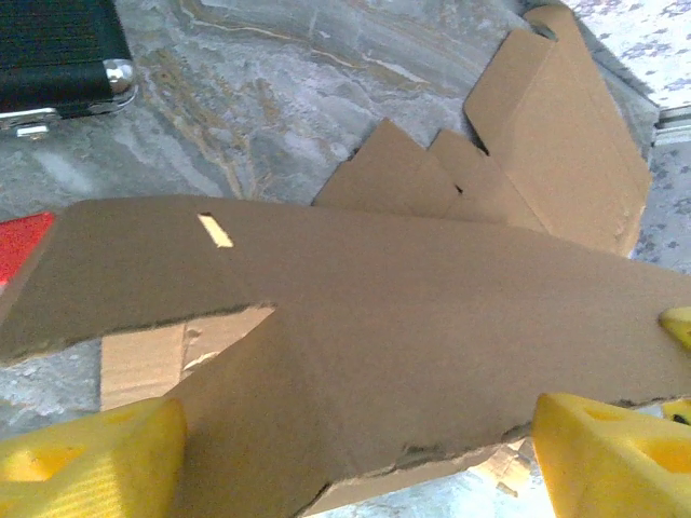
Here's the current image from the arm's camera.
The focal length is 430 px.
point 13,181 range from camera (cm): 23
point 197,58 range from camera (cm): 28
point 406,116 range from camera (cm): 37
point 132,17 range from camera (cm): 26
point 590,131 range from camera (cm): 49
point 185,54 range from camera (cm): 27
